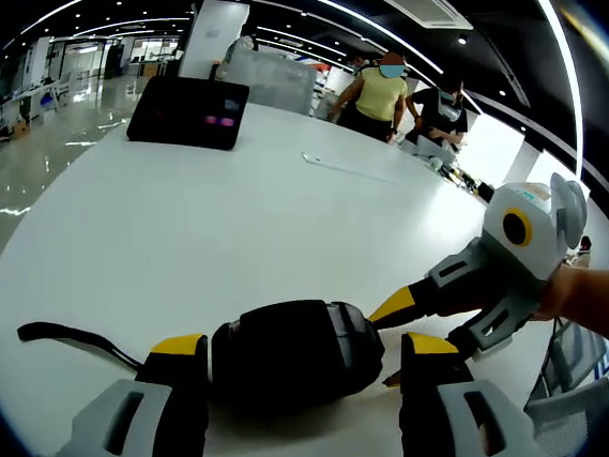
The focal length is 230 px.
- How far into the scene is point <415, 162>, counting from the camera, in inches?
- approximately 45.0 in
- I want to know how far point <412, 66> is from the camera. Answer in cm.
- approximately 402.9 cm
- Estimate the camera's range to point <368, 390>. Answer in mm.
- approximately 146 mm
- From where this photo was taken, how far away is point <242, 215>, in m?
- approximately 0.273 m
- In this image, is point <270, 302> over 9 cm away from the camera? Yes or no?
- yes
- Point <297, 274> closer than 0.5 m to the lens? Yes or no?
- yes
